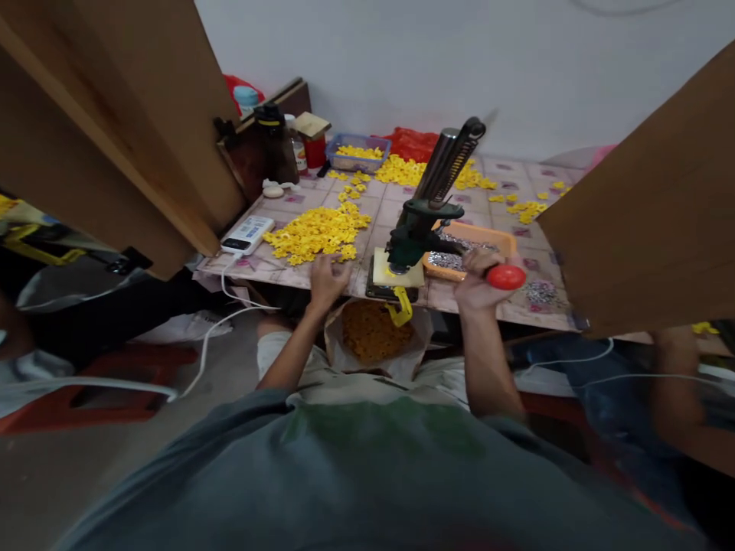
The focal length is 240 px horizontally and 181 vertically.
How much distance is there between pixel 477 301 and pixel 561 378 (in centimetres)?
86.0

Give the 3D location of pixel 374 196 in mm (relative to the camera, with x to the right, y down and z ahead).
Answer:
(21, -333, 750)

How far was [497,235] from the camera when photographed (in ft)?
2.065

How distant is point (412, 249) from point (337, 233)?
274 millimetres

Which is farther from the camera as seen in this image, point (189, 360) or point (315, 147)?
point (189, 360)

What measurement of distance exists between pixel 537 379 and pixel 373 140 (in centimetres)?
131.6

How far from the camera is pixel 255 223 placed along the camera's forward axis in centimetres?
59.5

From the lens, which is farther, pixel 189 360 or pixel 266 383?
pixel 189 360

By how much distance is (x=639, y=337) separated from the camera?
1.760 feet

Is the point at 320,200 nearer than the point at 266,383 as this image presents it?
No

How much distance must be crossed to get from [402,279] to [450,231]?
0.266m

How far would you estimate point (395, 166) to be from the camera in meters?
0.830

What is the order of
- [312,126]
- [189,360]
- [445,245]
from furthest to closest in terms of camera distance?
[189,360]
[312,126]
[445,245]

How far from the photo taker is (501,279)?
243 mm

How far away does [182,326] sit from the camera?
1002mm

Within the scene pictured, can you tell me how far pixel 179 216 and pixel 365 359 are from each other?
79.9cm

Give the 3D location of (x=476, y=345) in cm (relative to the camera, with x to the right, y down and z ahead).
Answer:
(15.3, 13.0, 34.1)

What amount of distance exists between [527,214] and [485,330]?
2.163 ft

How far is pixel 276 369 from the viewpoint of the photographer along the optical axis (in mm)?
414

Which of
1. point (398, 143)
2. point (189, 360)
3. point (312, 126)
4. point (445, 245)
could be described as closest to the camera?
point (445, 245)

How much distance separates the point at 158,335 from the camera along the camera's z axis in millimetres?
966

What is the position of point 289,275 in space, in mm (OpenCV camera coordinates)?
(-179, 1, 548)

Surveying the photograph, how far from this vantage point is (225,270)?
1.731 feet
